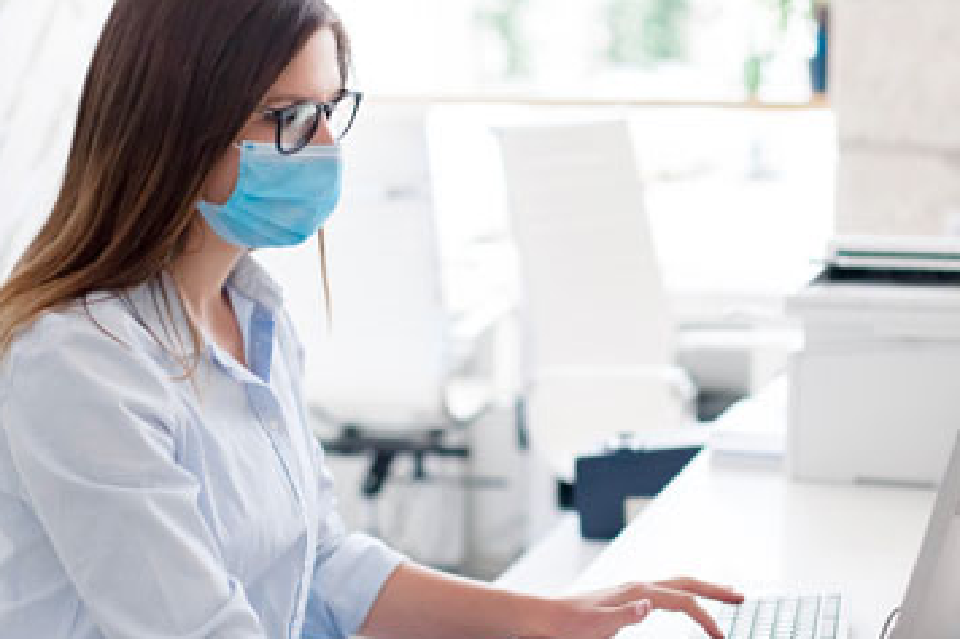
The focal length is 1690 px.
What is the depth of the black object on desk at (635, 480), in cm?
240.6
